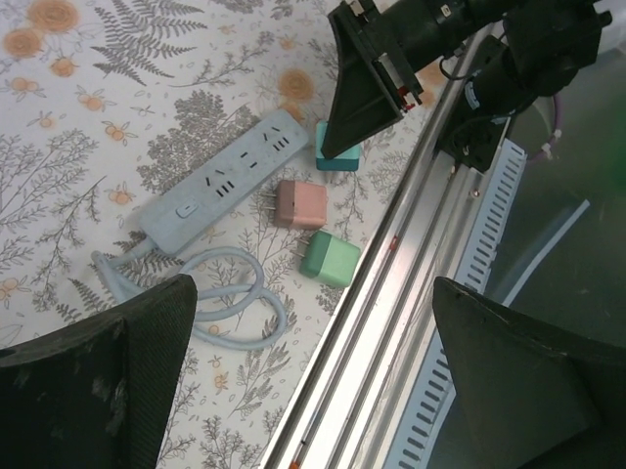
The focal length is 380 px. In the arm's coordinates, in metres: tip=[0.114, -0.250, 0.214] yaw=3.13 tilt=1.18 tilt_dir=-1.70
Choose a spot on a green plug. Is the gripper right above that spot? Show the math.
Green plug: pixel (331, 259)
Where the gripper would land: (252, 321)
Error right in the picture ≈ 0.064 m
Error up in the picture ≈ 0.055 m
Picture right, in the arm's axes = (cos(yaw), sin(yaw)) = (cos(3.13), sin(3.13)) = (-1.000, 0.012)
Picture up, in the arm's axes = (-sin(yaw), cos(yaw)) = (-0.012, -1.000)
Move = error right · picture right + error up · picture up = 0.064 · (-1.000, 0.012) + 0.055 · (-0.012, -1.000) = (-0.065, -0.054) m
New position = tip + move = (0.114, -0.250) + (-0.065, -0.054) = (0.049, -0.304) m
Distance to move = √((-0.065)² + (-0.054)²) = 0.085 m
Lined up (within 0.02 m)? 0.085 ≥ 0.02, so no
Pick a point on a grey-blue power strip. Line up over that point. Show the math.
Grey-blue power strip: pixel (209, 192)
Where the gripper would land: (252, 321)
Error right in the picture ≈ -0.045 m
Error up in the picture ≈ 0.105 m
Picture right, in the arm's axes = (cos(yaw), sin(yaw)) = (cos(3.13), sin(3.13)) = (-1.000, 0.012)
Picture up, in the arm's axes = (-sin(yaw), cos(yaw)) = (-0.012, -1.000)
Move = error right · picture right + error up · picture up = -0.045 · (-1.000, 0.012) + 0.105 · (-0.012, -1.000) = (0.044, -0.106) m
New position = tip + move = (0.114, -0.250) + (0.044, -0.106) = (0.158, -0.356) m
Distance to move = √(0.044² + (-0.106)²) = 0.115 m
Lined up before the move (within 0.02 m)? 0.115 ≥ 0.02, so no
